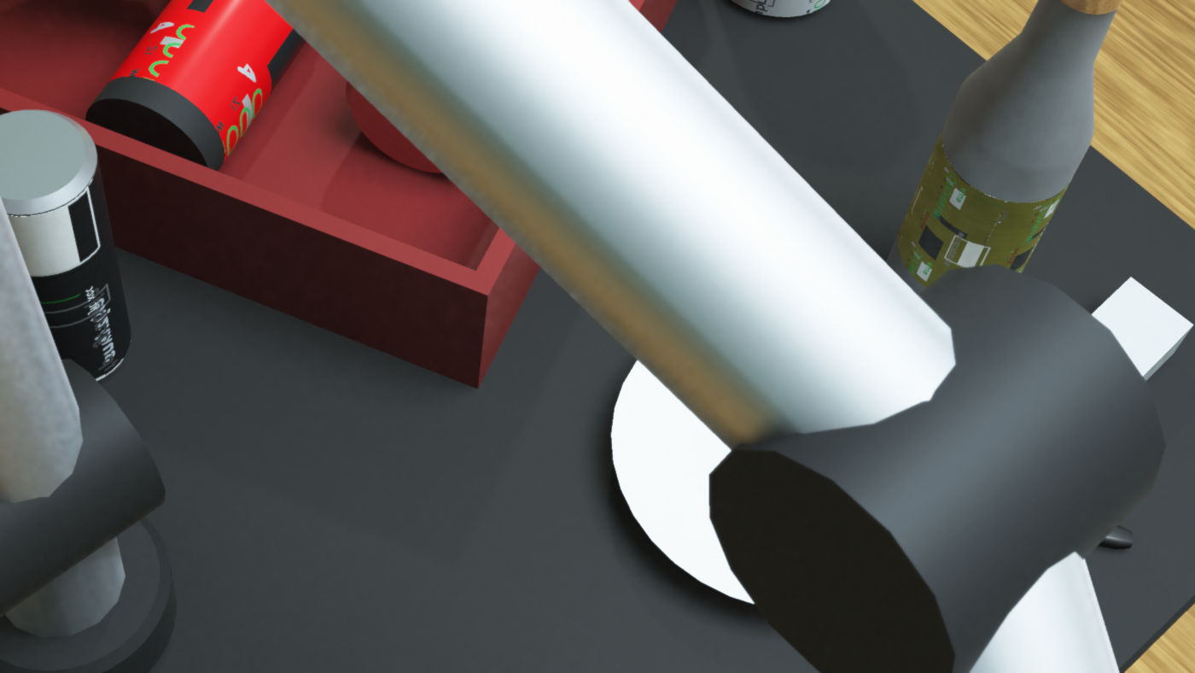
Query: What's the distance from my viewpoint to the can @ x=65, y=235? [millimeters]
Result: about 685 mm
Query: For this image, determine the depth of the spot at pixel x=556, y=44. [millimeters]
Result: about 318 mm
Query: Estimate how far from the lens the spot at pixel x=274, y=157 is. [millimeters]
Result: about 857 mm
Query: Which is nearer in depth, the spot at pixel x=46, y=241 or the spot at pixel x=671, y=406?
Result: the spot at pixel x=46, y=241
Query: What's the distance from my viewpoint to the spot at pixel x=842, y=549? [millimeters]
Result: about 335 mm
